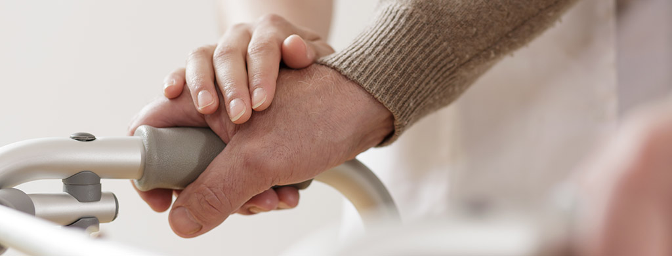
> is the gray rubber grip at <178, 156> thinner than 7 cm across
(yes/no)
Yes.
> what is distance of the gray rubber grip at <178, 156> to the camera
Around 62.4 cm.
